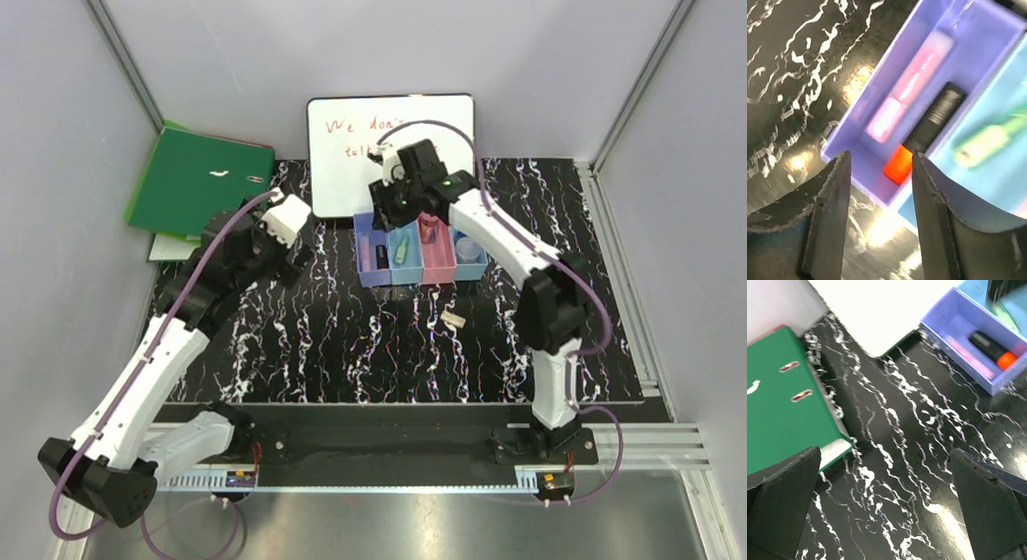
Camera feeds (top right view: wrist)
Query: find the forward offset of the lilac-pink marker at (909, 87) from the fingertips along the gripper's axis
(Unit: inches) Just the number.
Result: 5.0
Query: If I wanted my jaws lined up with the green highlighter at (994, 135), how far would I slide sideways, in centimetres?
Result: right 10.1
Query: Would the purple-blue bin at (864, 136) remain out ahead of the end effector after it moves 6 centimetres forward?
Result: Yes.
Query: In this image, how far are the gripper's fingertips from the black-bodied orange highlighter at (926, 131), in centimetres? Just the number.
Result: 14.2
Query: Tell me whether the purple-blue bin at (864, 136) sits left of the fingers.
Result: Yes.
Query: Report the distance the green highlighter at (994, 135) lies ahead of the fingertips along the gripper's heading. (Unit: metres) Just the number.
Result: 0.084
